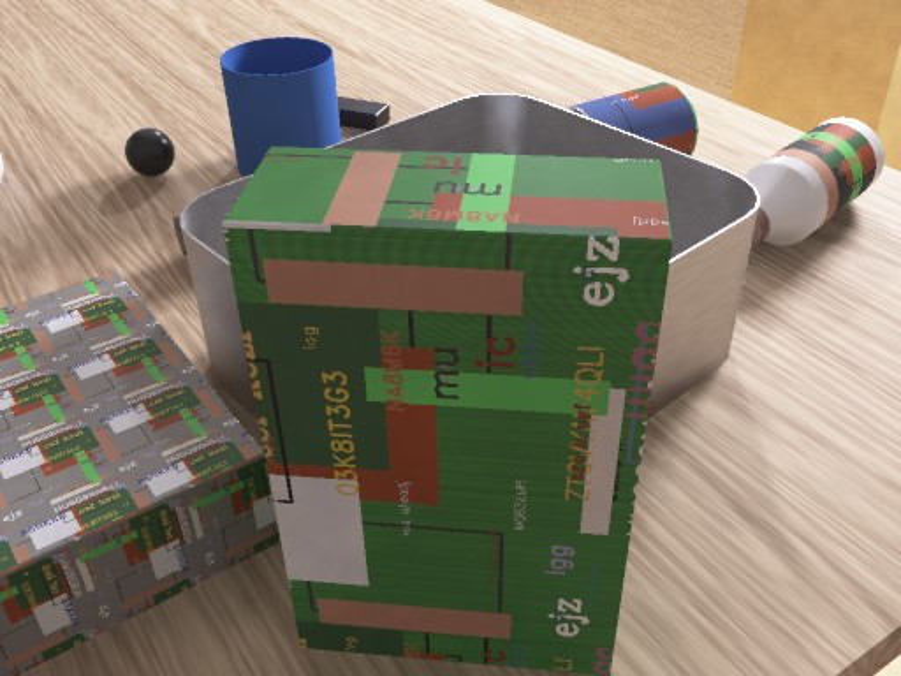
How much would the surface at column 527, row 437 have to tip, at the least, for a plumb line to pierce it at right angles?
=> 90 degrees.
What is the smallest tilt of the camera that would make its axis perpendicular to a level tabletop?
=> 54 degrees.
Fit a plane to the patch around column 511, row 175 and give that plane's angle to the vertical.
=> 90 degrees.
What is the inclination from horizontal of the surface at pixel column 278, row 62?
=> 90 degrees.
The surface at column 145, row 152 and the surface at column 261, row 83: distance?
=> 12.9 centimeters.
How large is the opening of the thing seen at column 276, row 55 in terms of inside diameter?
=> 9.4 centimeters.
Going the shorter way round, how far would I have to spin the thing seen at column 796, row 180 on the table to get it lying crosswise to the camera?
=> 46 degrees.
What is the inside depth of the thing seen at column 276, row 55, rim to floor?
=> 9.8 centimeters.
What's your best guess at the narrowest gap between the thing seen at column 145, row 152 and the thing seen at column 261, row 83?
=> 5.3 centimeters.
